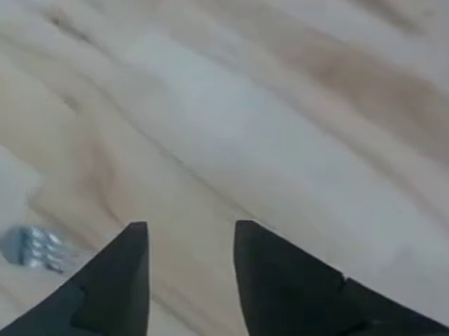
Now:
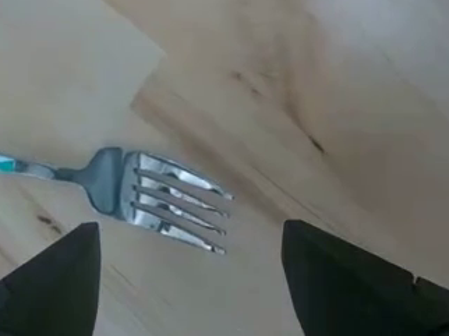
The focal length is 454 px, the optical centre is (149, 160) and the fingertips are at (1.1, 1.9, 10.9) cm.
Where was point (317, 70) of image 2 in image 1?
[111, 186]
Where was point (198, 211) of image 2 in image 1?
[61, 256]
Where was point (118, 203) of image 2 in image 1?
[22, 256]
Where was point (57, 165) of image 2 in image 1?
out of view
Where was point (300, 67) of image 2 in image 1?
[104, 184]
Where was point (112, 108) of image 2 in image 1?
[13, 205]
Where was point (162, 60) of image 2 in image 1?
[40, 181]
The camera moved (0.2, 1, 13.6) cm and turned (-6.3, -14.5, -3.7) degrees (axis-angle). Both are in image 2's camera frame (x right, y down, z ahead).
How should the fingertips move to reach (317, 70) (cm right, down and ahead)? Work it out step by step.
In image 1: (111, 186)
Lens distortion: small
With the camera's turn undone = (111, 186) rotated by (6.3, 14.5, 3.7) degrees = (227, 137)
Shift in x = 227 - 317 = -90 px
Pixels from centre = 227 - 149 = 78 px
Depth = (focal length * move right - pixels from centre * move ahead) / shift = (454 * 0.2 - 78 * 13.6) / (-90) = (90.8 - 1060.8) / (-90) = -970 / (-90) = 10.8 cm
Right of the camera = (x - centre x) * depth / focal length = (317 - 149) * 10.8 / 454 = 4.0 cm
Down from the camera = (y - centre y) * depth / focal length = (70 - 160) * 10.8 / 454 = -2.1 cm
Offset = (right, down, depth) - fingertips = (4.0, -2.1, 10.8) - (1.1, 1.9, 10.9) = (2.9, -4.0, -0.1) cm
Between the fingers? no
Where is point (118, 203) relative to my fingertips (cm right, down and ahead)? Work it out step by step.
In image 1: (22, 256)
Lens distortion: small, but the point shifts too little to triangulate reliably
Depth ≈ 14.5 cm
Right of the camera = (x - centre x) * depth / focal length = (118 - 149) * 14.5 / 454 = -1.0 cm
Down from the camera = (y - centre y) * depth / focal length = (203 - 160) * 14.5 / 454 = 1.4 cm
Offset = (right, down, depth) - fingertips = (-1.0, 1.4, 14.5) - (1.1, 1.9, 10.9) = (-2.1, -0.5, 3.6) cm
Between the fingers? no
